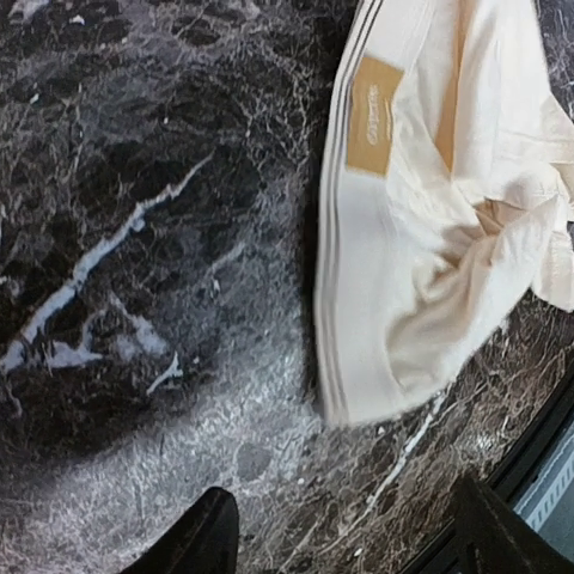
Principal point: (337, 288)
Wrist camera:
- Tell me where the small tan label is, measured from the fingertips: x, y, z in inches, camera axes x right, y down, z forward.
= (0.5, -5.5, 2.6)
